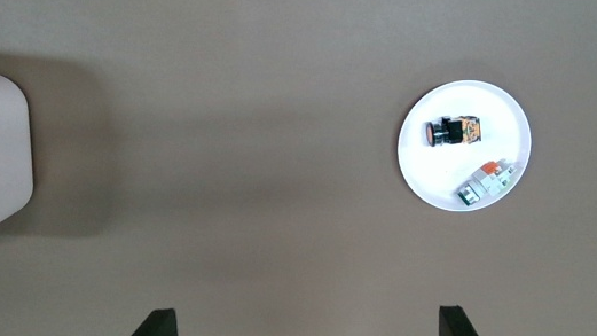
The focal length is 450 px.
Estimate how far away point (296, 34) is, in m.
0.59
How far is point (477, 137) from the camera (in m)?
0.60
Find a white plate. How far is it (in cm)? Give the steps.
Location: (434, 170)
Edge pixels: (398, 145), (531, 145)
Span in the image = 531 - 398 = 133 px
Physical span ≈ 18.6 cm
Depth = focal length × physical span / span in the image = 450 × 18.6 / 133 = 62.9 cm
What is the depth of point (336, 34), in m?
0.59
